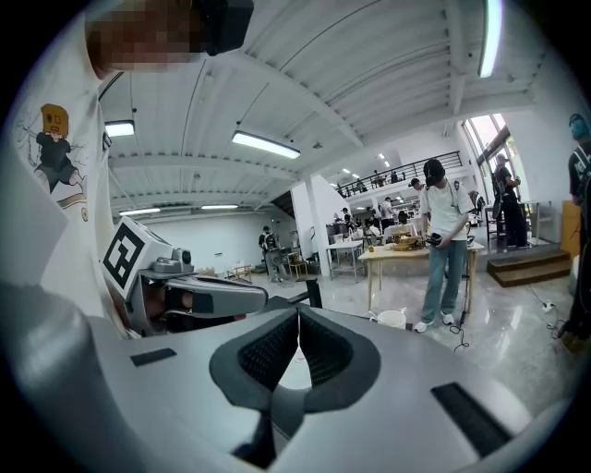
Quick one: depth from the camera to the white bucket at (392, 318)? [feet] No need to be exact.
About 1ft
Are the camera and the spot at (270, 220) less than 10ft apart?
No
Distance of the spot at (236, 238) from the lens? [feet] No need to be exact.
About 16ft
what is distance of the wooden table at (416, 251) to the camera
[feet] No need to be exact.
About 4ft
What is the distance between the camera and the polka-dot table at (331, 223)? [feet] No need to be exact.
Not visible
